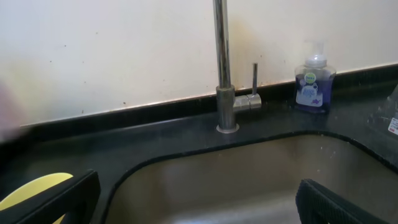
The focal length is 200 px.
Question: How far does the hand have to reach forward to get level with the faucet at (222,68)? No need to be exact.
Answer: 32 centimeters

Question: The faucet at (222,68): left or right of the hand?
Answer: Right

